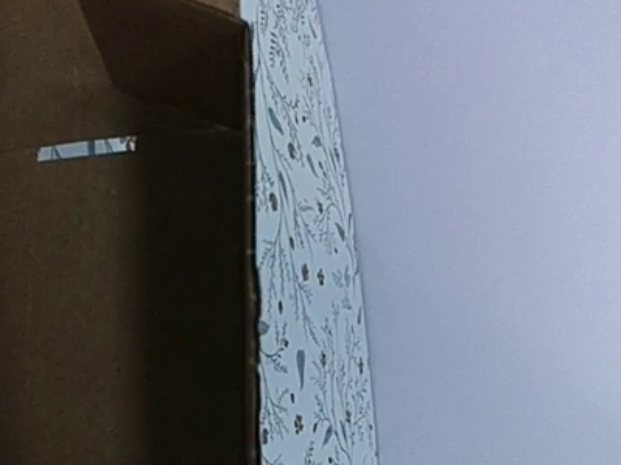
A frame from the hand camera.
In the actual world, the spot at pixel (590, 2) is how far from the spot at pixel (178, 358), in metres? About 0.634 m apart.
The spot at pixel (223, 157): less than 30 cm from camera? Yes
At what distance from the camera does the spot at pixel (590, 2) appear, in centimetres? 53.7 cm, roughly.
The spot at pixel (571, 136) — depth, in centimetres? Approximately 54.6 cm.
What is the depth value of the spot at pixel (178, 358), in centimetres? Estimated at 12.3 cm.
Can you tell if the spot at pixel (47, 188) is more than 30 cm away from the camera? No
